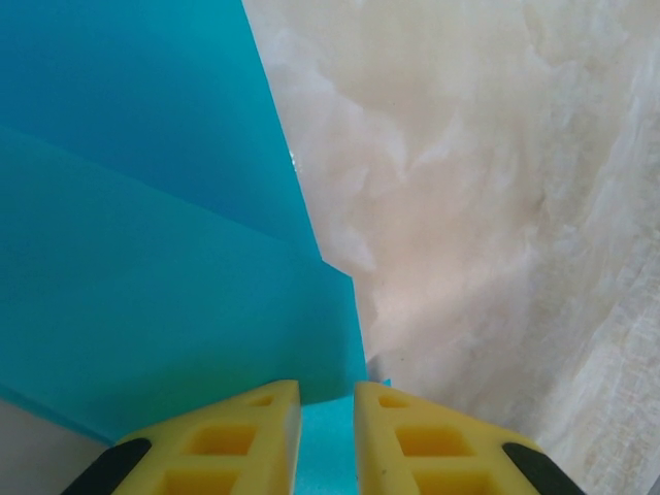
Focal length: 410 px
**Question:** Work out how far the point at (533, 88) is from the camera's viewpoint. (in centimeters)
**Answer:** ~12.6 cm

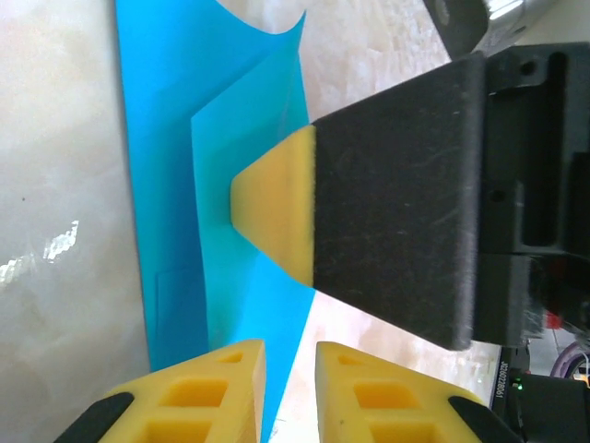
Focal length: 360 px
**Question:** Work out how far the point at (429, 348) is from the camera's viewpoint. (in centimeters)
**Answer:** ~24.5 cm

